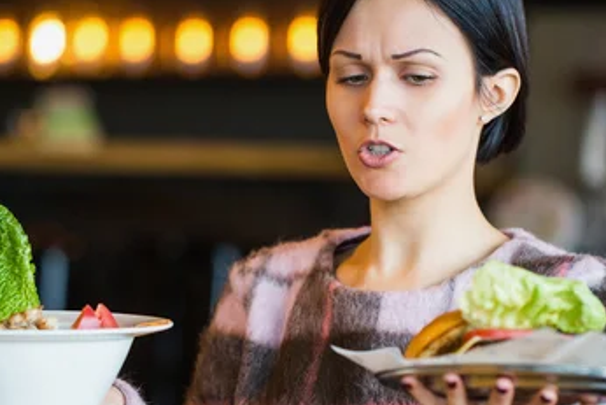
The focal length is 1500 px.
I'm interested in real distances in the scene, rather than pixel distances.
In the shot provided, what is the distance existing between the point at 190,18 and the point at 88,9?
23.9 inches

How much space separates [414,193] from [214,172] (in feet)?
18.1

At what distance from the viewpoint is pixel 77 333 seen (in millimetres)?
1135

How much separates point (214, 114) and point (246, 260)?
6.21 m

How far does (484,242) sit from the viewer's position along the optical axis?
55.7 inches

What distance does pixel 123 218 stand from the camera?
7509 mm

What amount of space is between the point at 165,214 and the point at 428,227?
6.06 m

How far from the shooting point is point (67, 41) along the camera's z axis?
26.5 feet

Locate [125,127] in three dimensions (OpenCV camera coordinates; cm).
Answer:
(-94, -40, 797)

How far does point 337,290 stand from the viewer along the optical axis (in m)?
1.44

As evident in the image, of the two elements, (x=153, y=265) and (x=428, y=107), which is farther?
(x=153, y=265)

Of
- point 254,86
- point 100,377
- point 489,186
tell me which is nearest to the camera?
point 100,377

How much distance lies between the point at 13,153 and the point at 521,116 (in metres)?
5.23

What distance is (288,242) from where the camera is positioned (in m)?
1.56

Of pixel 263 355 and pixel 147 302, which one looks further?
pixel 147 302

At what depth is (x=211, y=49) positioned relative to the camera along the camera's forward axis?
305 inches

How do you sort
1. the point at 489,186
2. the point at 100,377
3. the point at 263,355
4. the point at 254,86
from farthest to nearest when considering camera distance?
the point at 254,86, the point at 489,186, the point at 263,355, the point at 100,377

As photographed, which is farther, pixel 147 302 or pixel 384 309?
pixel 147 302

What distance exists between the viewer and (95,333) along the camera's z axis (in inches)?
45.0

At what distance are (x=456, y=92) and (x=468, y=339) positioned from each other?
1.14ft

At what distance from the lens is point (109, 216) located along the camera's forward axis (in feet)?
24.7

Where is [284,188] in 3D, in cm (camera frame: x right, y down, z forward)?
(-9, -7, 719)

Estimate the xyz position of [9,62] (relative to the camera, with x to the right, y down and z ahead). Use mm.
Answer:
(-1603, -766, 8239)
